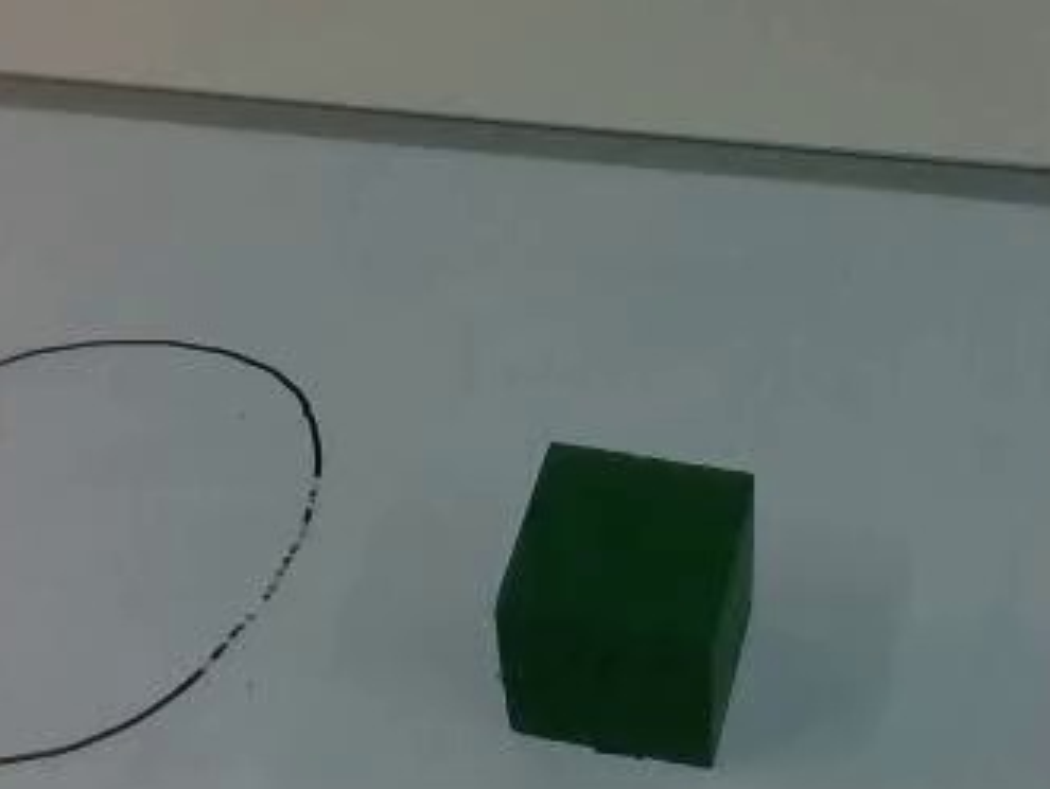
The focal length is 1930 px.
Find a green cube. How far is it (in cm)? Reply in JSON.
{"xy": [631, 571], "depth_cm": 41.1}
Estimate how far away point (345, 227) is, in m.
0.57
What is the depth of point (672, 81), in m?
0.61
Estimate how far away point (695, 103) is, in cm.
60.7
